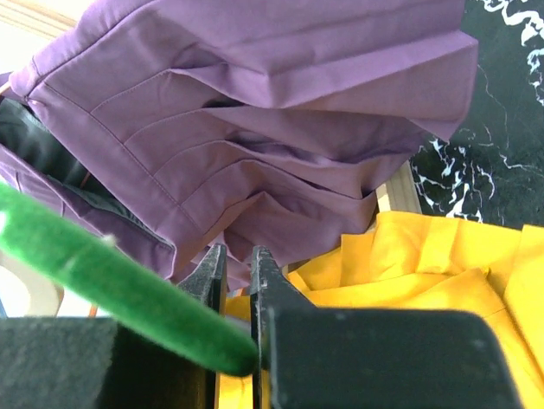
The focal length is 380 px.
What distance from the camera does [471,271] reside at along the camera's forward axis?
0.33 meters

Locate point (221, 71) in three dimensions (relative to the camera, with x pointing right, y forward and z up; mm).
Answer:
(-42, 313, 111)

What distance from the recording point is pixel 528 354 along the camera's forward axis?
29.6 centimetres

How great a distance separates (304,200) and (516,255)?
246mm

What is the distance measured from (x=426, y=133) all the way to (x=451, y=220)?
0.13m

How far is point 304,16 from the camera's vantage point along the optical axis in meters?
0.29

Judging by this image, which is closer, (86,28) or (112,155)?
(86,28)

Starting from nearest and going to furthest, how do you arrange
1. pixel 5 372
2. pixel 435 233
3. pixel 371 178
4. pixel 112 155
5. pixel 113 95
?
1. pixel 5 372
2. pixel 113 95
3. pixel 112 155
4. pixel 435 233
5. pixel 371 178

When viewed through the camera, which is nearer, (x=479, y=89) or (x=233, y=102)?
(x=233, y=102)

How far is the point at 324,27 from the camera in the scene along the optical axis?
11.56 inches

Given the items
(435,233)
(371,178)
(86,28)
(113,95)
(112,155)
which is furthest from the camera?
(371,178)

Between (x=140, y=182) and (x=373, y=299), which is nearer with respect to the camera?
(x=140, y=182)

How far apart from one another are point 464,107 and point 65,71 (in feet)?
1.12

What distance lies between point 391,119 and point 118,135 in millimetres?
284

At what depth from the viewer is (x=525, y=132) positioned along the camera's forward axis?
359 millimetres

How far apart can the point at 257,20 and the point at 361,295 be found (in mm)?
291

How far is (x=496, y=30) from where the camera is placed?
0.41m

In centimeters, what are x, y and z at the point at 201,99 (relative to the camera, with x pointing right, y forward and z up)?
(-6.4, 33.8, 9.5)

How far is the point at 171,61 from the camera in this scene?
0.30 metres

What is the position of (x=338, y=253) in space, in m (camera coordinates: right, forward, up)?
(0.094, 0.537, -0.070)

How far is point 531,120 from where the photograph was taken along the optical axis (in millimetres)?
357

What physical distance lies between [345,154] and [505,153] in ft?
0.50

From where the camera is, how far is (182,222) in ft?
1.24
